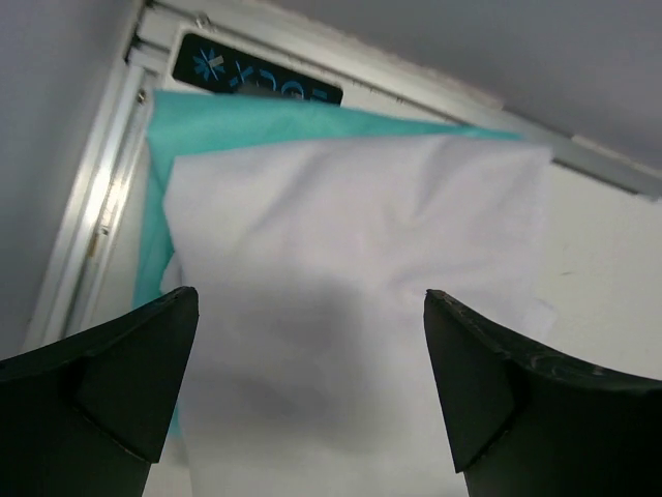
Query: Has the aluminium rail at pixel (89,238) got more than 300 millimeters of space between it and the camera? Write 1 for yes and 0 for no.
Result: 0
Query: Has point (18,186) got more than 140 millimeters of space between it and the camera? Write 1 for yes and 0 for no.
Result: 1
Query: Has the white shirt at pixel (352,269) got more than 100 millimeters of space between it and the camera? Write 1 for yes and 0 for no.
Result: 1
Query: Has point (589,452) got more than 110 millimeters of space between it and the camera? Write 1 for yes and 0 for no.
Result: 0
